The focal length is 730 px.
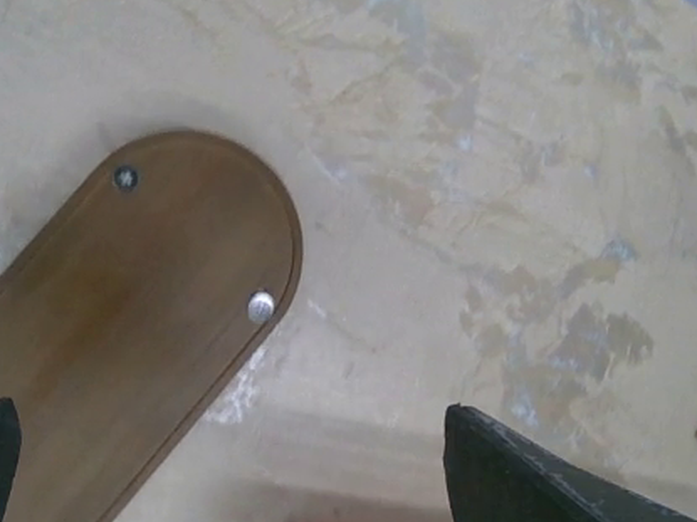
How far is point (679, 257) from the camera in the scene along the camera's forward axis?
435 mm

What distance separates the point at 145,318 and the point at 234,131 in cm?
9.6

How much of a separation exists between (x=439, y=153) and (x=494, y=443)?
0.880ft

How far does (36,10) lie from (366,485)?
27.1 cm

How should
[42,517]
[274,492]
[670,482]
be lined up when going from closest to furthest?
1. [42,517]
2. [274,492]
3. [670,482]

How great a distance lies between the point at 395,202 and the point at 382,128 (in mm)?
36

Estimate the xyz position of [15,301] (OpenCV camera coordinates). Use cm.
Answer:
(-13.2, 1.6, 27.3)

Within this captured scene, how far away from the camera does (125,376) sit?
0.291m

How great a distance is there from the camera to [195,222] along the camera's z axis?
11.78 inches

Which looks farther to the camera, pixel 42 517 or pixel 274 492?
pixel 274 492

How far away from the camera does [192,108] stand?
1.061 ft

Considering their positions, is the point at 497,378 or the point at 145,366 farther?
the point at 497,378

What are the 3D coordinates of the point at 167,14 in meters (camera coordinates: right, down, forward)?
(-0.080, -0.109, 0.317)

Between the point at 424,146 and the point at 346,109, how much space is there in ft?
0.146

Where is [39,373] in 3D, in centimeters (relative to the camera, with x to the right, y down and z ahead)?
(-12.5, 4.5, 27.8)

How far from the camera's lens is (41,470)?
0.918ft

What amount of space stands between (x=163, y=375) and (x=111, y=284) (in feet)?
0.145

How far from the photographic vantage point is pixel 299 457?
352 mm

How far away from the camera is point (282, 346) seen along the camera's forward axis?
346 mm

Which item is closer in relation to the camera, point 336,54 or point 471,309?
point 336,54

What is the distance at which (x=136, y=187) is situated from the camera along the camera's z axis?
0.289m

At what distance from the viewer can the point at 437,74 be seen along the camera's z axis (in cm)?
37.0

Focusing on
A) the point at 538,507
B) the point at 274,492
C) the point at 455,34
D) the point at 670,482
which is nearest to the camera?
the point at 538,507
